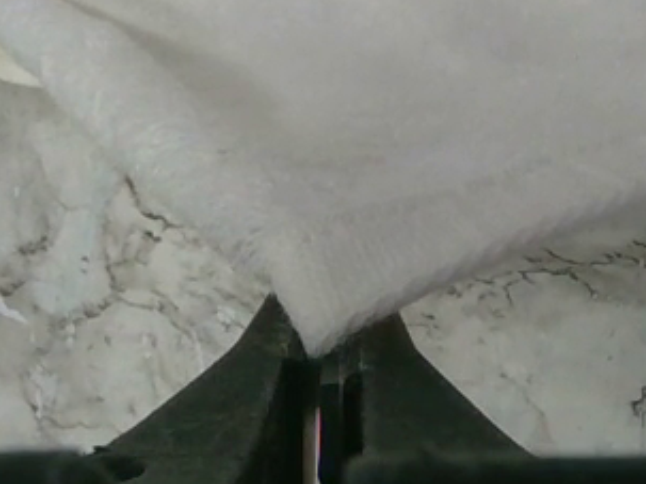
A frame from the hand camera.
* **camera depth of the spot at column 303, row 357:** 10.8 cm
* **estimated depth of the spot at column 28, row 165:** 34.1 cm
* **Distance (the spot at column 28, row 165, the spot at column 69, row 56):** 7.3 cm
